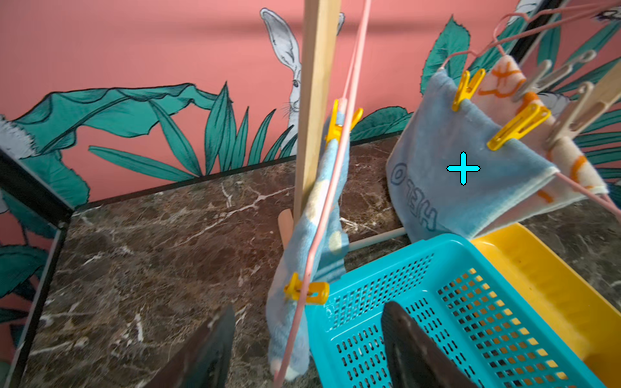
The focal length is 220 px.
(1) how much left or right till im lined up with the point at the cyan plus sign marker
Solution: right by 21.9 centimetres
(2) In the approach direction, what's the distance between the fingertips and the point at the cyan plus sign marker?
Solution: ~21.7 centimetres
